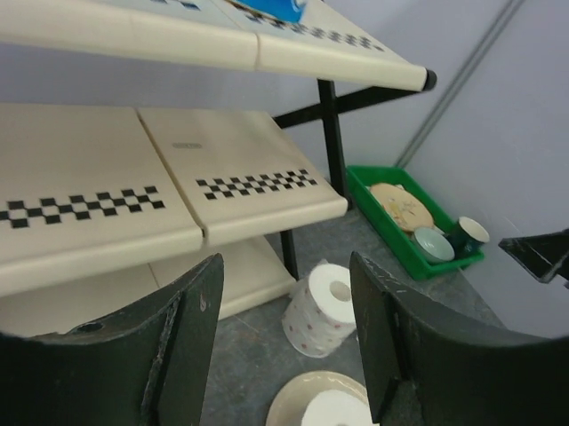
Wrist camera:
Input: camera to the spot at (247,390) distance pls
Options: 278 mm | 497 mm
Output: 497 mm
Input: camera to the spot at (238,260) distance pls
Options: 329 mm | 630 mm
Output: 630 mm
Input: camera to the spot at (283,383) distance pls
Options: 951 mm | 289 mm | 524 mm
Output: 524 mm
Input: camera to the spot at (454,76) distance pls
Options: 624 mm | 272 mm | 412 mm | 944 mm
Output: 944 mm
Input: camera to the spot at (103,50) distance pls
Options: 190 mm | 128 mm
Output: 190 mm
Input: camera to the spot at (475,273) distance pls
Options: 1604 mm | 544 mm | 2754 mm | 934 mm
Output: 934 mm
